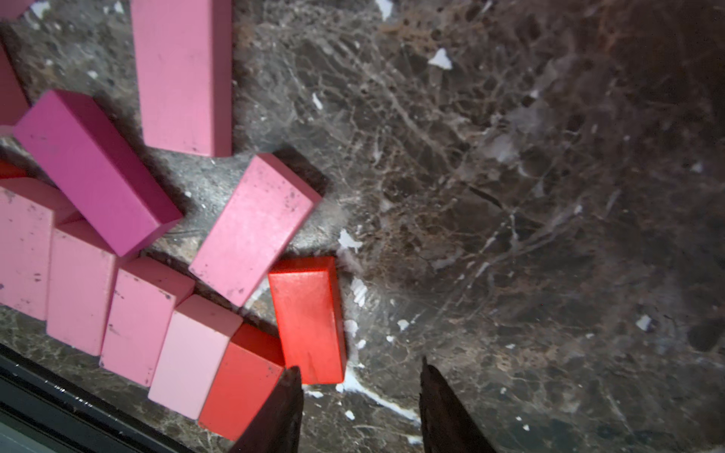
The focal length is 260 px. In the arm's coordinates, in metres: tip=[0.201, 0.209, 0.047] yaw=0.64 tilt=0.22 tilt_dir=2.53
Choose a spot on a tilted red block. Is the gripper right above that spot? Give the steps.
Tilted red block: at (309, 317)
Going straight down, the gripper lands at: (366, 316)
Offset right in the image ≈ -0.027 m
Offset up in the image ≈ 0.006 m
Image right, in the arm's axes = (cos(yaw), sin(yaw)) = (cos(0.64), sin(0.64)) = (0.802, 0.597)
Image up, in the arm's axes = (-sin(yaw), cos(yaw)) = (-0.597, 0.802)
Move = offset right × image right + offset up × image up = -0.027 × (0.802, 0.597) + 0.006 × (-0.597, 0.802) = (-0.025, -0.011) m
New position = tip + move = (0.201, 0.209) + (-0.025, -0.011) = (0.176, 0.198) m
Length of the move = √((-0.025)² + (-0.011)²) = 0.027 m
Lined up (within 0.02 m)? 0.027 ≥ 0.02, so no
